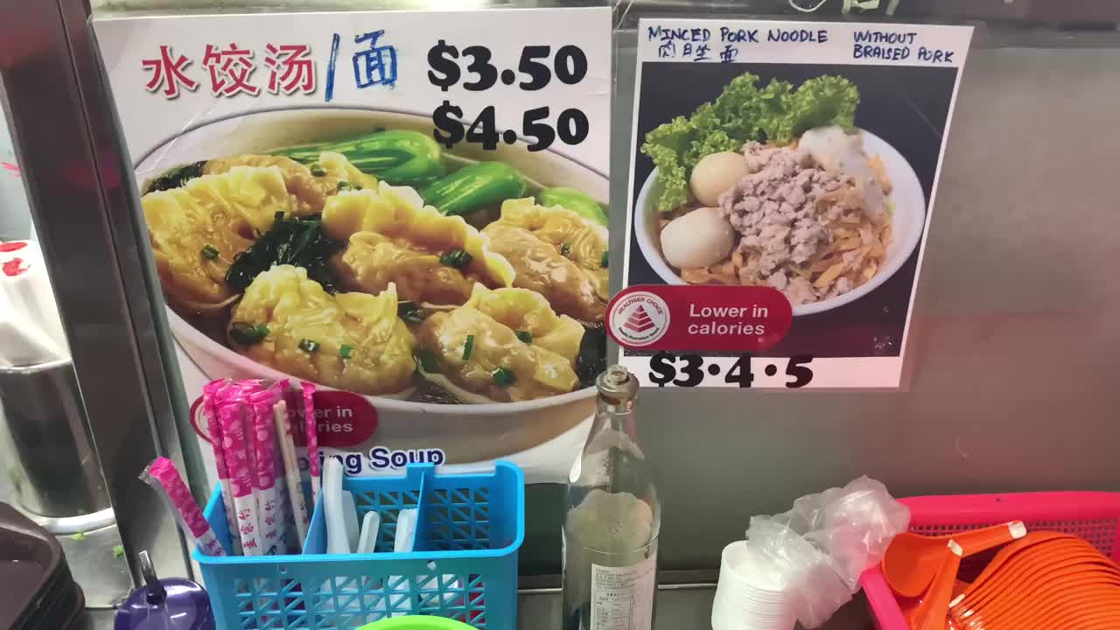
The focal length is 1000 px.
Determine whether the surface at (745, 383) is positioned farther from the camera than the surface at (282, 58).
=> Yes
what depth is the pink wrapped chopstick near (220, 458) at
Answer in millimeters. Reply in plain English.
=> I'd say 716mm.
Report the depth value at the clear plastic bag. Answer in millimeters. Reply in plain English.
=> I'd estimate 778mm.
